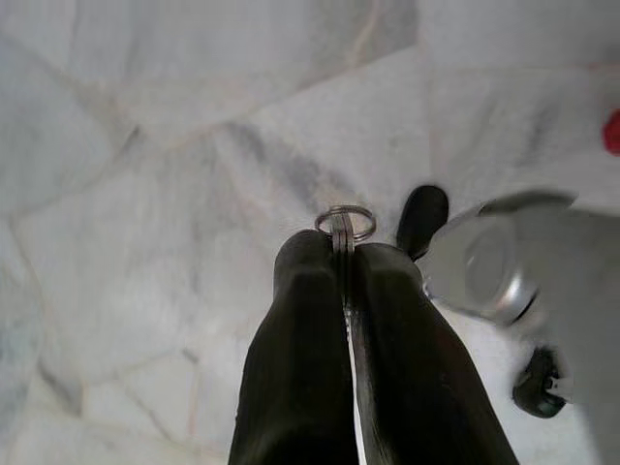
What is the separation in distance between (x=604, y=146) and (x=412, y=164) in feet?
0.985

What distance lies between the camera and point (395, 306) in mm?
67

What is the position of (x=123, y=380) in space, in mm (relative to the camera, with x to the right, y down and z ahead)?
(-326, 265, 682)

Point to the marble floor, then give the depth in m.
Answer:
[145,194], 0.652 m

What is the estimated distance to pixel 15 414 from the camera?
2.318ft

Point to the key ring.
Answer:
(345, 221)

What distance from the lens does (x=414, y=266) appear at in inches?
3.21

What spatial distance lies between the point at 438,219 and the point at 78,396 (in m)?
0.688

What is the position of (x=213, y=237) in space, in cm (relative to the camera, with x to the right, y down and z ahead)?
(-16.0, 1.5, 65.1)

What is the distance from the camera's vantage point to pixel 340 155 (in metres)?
0.623

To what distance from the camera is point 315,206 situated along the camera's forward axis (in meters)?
0.633

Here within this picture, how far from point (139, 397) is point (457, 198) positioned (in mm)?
637

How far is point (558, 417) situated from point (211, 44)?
32.68 inches

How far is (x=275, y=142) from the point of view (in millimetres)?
630

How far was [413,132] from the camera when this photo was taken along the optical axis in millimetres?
613

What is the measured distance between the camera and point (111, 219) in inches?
25.97
